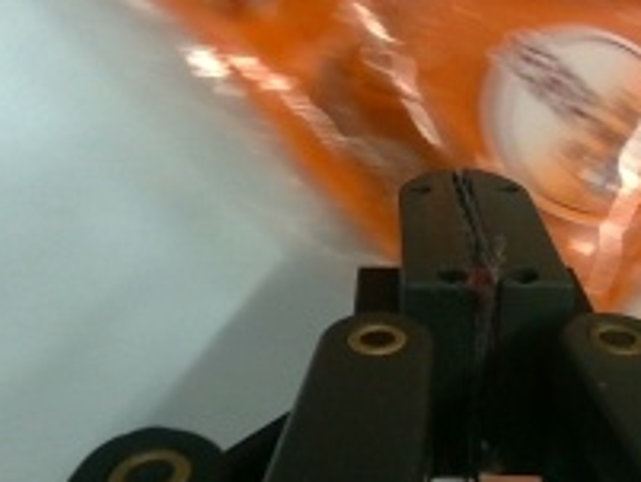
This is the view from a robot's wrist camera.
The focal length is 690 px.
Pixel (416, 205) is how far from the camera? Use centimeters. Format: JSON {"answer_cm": 9.1}
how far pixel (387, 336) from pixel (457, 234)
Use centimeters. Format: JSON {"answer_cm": 1.8}
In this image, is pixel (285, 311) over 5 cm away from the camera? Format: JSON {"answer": true}
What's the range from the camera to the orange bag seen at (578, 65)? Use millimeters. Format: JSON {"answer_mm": 116}
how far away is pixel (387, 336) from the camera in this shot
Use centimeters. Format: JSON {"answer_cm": 7.3}
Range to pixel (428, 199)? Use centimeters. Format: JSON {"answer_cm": 9.2}
